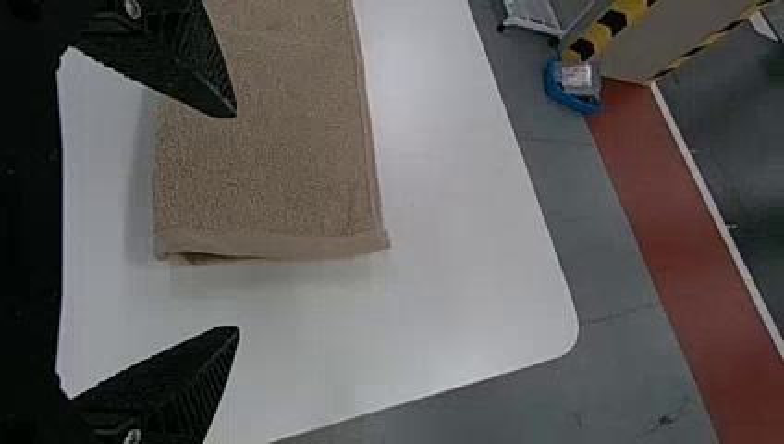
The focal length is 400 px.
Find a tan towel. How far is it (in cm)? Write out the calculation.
Position in the image: (269, 180)
Opposite edges: (159, 130), (368, 130)
Span in pixels = 368 − 159 = 209 px
True span ≈ 16.6 cm
Depth = focal length × true span / span in pixels = 400 × 16.6 / 209 = 31.8 cm
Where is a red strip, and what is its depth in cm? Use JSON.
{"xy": [736, 363], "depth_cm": 189.1}
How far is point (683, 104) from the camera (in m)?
2.779
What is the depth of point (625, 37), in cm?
206.2
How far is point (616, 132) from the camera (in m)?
2.213
